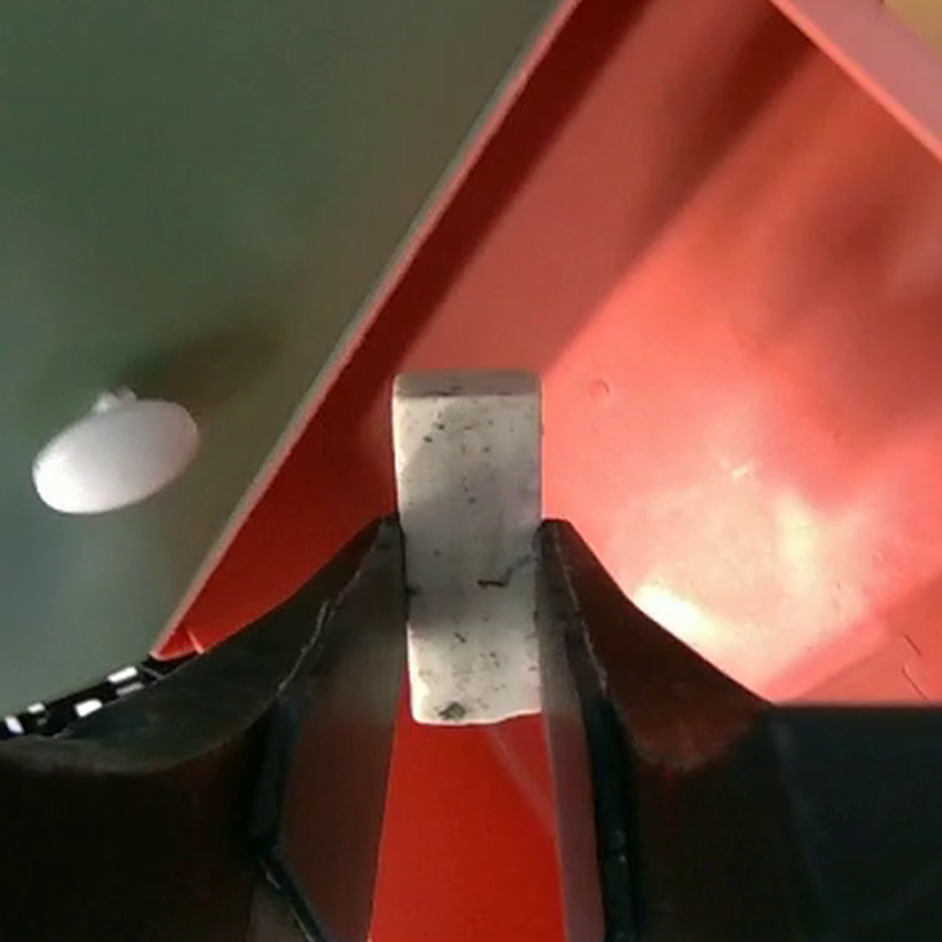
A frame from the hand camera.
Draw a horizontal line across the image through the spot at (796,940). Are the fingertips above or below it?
In the image, the fingertips are above the spot at (796,940).
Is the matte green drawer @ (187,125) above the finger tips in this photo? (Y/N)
Y.
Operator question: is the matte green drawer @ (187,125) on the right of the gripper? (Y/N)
N
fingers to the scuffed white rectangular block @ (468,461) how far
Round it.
2 centimeters from the fingertips.
